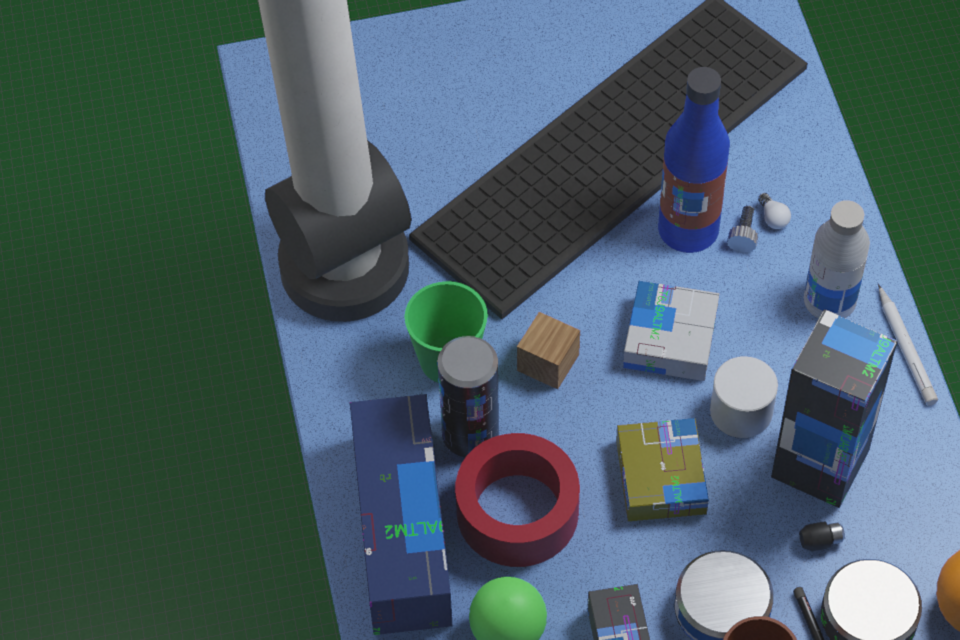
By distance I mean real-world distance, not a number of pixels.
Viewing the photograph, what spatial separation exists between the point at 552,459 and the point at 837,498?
259mm

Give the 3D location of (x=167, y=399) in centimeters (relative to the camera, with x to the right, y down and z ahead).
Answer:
(-41.5, 10.5, 308.2)

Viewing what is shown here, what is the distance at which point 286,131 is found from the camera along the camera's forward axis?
2048mm

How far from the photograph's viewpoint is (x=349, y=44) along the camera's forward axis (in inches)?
77.60

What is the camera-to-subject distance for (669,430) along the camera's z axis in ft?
6.940

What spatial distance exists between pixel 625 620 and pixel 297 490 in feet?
3.493

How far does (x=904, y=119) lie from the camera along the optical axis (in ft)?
10.870

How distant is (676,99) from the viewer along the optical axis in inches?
91.93

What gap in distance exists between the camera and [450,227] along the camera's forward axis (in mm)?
2255

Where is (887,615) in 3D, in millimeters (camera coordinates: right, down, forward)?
(352, 255, 2007)

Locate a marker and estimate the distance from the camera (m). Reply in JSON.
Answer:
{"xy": [908, 349], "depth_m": 2.178}

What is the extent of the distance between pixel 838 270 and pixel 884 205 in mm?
1126

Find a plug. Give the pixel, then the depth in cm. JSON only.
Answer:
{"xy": [821, 535], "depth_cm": 206.2}

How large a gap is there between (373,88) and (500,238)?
0.237m

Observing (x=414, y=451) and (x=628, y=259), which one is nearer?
(x=414, y=451)

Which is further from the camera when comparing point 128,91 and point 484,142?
point 128,91

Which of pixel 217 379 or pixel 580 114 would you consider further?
pixel 217 379

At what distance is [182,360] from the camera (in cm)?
311.5

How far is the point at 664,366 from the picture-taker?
2.169 meters
